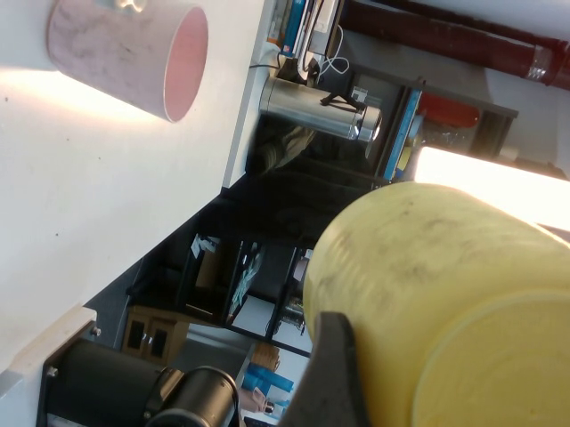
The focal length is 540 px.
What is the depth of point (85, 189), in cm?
43.1
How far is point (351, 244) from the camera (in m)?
0.142
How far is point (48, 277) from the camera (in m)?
0.414
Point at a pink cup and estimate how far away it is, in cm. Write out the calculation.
Pixel: (133, 48)
Edges: (45, 34), (204, 67)
Span in the image = sqrt((204 - 45)^2 + (67 - 34)^2) = 162 px
Physical span: about 10.1 cm
Depth = focal length * physical span / span in the image = 540 * 10.1 / 162 = 33.7 cm
